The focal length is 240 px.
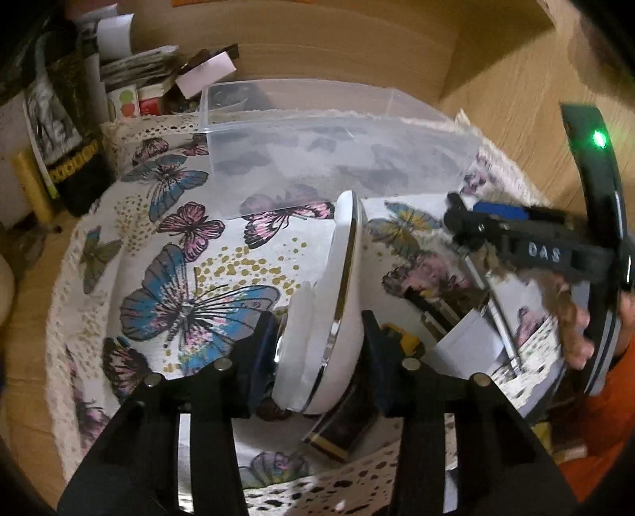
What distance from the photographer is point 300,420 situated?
0.312 ft

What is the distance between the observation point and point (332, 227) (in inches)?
7.04

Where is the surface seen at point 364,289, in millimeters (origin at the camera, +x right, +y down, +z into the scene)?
(29, 20, 149)

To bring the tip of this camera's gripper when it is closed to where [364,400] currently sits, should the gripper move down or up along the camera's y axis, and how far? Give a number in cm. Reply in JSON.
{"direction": "down", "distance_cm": 3.2}

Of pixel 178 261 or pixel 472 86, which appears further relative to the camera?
pixel 472 86

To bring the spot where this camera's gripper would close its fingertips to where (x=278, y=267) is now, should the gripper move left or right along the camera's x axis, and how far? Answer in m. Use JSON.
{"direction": "left", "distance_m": 0.024}

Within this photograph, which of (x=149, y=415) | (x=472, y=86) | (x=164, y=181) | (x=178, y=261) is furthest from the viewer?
(x=472, y=86)

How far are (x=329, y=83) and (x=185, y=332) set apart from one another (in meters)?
0.29

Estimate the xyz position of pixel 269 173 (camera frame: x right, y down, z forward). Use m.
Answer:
(-0.032, -0.054, 0.151)

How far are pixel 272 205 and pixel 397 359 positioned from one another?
13.7 centimetres

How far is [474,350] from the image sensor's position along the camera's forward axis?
0.299ft

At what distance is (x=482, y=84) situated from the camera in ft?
0.97

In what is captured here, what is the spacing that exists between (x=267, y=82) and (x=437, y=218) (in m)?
0.23

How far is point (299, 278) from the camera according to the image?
0.483 ft

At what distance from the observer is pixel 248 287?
0.14m

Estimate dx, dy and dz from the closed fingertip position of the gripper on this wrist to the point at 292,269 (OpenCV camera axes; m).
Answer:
(-0.015, -0.027, 0.020)

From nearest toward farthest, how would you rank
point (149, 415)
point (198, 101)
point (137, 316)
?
point (149, 415) < point (137, 316) < point (198, 101)

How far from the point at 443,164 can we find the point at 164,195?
259 mm

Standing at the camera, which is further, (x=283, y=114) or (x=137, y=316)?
(x=283, y=114)

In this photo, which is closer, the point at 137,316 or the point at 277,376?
the point at 277,376

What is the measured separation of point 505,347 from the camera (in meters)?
0.13

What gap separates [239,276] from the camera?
14.1 cm

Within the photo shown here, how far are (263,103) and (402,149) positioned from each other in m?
0.18

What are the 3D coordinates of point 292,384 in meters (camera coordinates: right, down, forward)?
(-0.009, 0.048, 0.083)

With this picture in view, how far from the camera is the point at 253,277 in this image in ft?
0.47

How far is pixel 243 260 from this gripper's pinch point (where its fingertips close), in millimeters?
60

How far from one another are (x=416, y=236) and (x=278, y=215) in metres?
0.11
